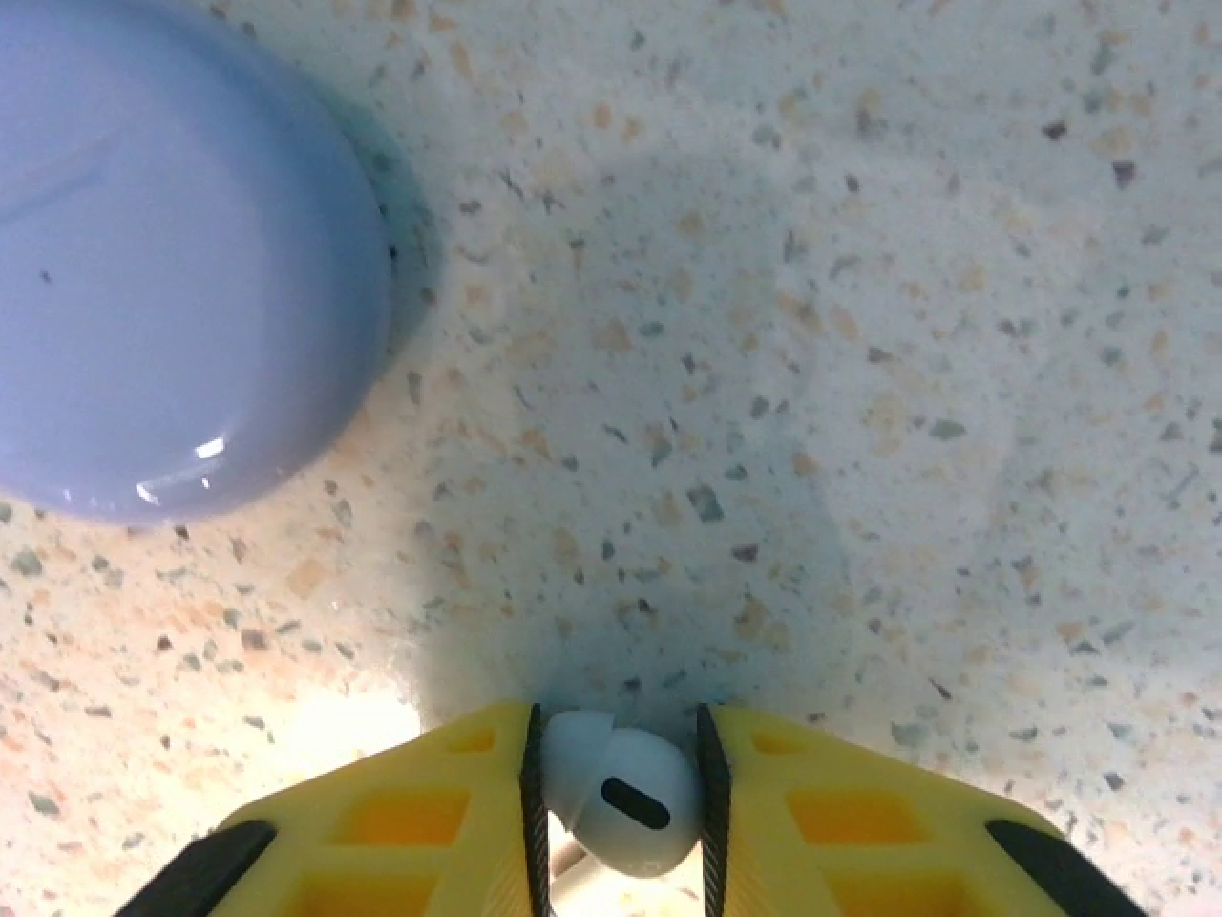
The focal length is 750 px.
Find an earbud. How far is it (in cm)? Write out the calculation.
Position in the image: (621, 788)
Edge pixels: (589, 853), (645, 732)
Span in pixels = sqrt((645 - 589)**2 + (853 - 732)**2) = 133 px
Physical span ~ 1.5 cm
Distance = focal length * physical span / span in pixels = 750 * 1.5 / 133 = 8.5 cm
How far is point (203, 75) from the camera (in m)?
0.060
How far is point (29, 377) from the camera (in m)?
0.066
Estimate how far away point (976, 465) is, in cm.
8.5
